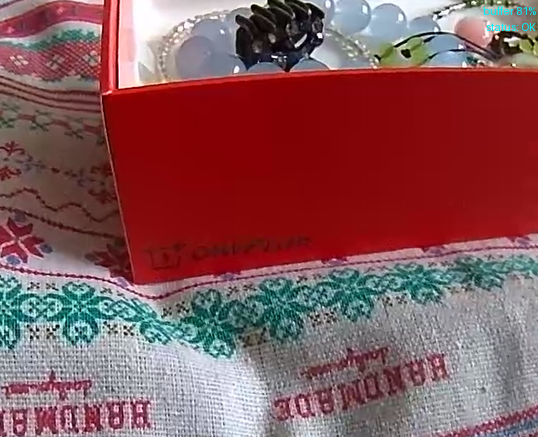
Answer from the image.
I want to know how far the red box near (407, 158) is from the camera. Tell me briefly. 14.4 cm, roughly.
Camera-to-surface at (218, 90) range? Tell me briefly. Roughly 12.2 cm from the viewpoint.
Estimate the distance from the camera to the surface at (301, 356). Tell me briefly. 14.1 cm from the camera.
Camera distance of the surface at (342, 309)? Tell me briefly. About 14.6 cm from the camera.
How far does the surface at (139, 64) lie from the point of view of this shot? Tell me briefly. Approximately 15.5 cm.
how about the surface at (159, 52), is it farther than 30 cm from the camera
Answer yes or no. no
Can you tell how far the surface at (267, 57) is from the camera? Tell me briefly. Its depth is about 15.5 cm.
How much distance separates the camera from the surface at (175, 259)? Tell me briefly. That's 15.3 cm.
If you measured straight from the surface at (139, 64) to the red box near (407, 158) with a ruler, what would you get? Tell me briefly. That's roughly 7.2 cm.
